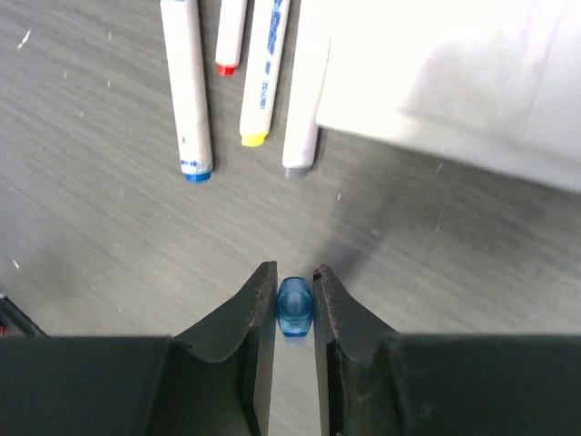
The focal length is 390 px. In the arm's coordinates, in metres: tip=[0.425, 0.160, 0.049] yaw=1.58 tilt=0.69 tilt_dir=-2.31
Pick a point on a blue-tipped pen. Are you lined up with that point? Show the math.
Blue-tipped pen: at (186, 91)
Where the gripper would land if it went straight down: (336, 233)
Offset right in the picture ≈ -0.068 m
Offset up in the picture ≈ 0.060 m
Picture right, in the arm's axes = (cos(yaw), sin(yaw)) = (cos(1.58), sin(1.58)) = (-0.009, 1.000)
Picture up, in the arm's axes = (-sin(yaw), cos(yaw)) = (-1.000, -0.009)
Move = offset right · picture right + offset up · picture up = -0.068 · (-0.009, 1.000) + 0.060 · (-1.000, -0.009) = (-0.059, -0.069) m
Target = tip + move = (0.425, 0.160) + (-0.059, -0.069) = (0.366, 0.091) m
Length of the move = √((-0.059)² + (-0.069)²) = 0.091 m
Lined up (within 0.02 m)? 0.091 ≥ 0.02, so no
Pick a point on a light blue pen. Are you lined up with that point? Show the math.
Light blue pen: at (294, 309)
Where the gripper would land if it went straight down: (336, 233)
Offset right in the picture ≈ 0.013 m (measured in the arm's xy plane; from this camera angle, the point appears left of the landing spot)
Offset up in the picture ≈ 0.001 m
Picture right, in the arm's axes = (cos(yaw), sin(yaw)) = (cos(1.58), sin(1.58)) = (-0.009, 1.000)
Picture up, in the arm's axes = (-sin(yaw), cos(yaw)) = (-1.000, -0.009)
Move = offset right · picture right + offset up · picture up = 0.013 · (-0.009, 1.000) + 0.001 · (-1.000, -0.009) = (-0.001, 0.013) m
Target = tip + move = (0.425, 0.160) + (-0.001, 0.013) = (0.424, 0.173) m
Length of the move = √((-0.001)² + 0.013²) = 0.013 m
Lined up (within 0.02 m)? 0.013 < 0.02, so yes
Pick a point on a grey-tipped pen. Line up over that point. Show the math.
Grey-tipped pen: at (304, 100)
Where the gripper would land if it went straight down: (336, 233)
Offset right in the picture ≈ -0.009 m
Offset up in the picture ≈ 0.059 m
Picture right, in the arm's axes = (cos(yaw), sin(yaw)) = (cos(1.58), sin(1.58)) = (-0.009, 1.000)
Picture up, in the arm's axes = (-sin(yaw), cos(yaw)) = (-1.000, -0.009)
Move = offset right · picture right + offset up · picture up = -0.009 · (-0.009, 1.000) + 0.059 · (-1.000, -0.009) = (-0.059, -0.010) m
Target = tip + move = (0.425, 0.160) + (-0.059, -0.010) = (0.366, 0.150) m
Length of the move = √((-0.059)² + (-0.010)²) = 0.060 m
Already lined up (within 0.02 m)? 0.060 ≥ 0.02, so no
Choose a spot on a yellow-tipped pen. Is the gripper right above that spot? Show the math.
Yellow-tipped pen: at (263, 73)
Where the gripper would land if it went straight down: (336, 233)
Offset right in the picture ≈ -0.028 m
Offset up in the picture ≈ 0.068 m
Picture right, in the arm's axes = (cos(yaw), sin(yaw)) = (cos(1.58), sin(1.58)) = (-0.009, 1.000)
Picture up, in the arm's axes = (-sin(yaw), cos(yaw)) = (-1.000, -0.009)
Move = offset right · picture right + offset up · picture up = -0.028 · (-0.009, 1.000) + 0.068 · (-1.000, -0.009) = (-0.068, -0.029) m
Target = tip + move = (0.425, 0.160) + (-0.068, -0.029) = (0.357, 0.131) m
Length of the move = √((-0.068)² + (-0.029)²) = 0.074 m
Lined up (within 0.02 m)? 0.074 ≥ 0.02, so no
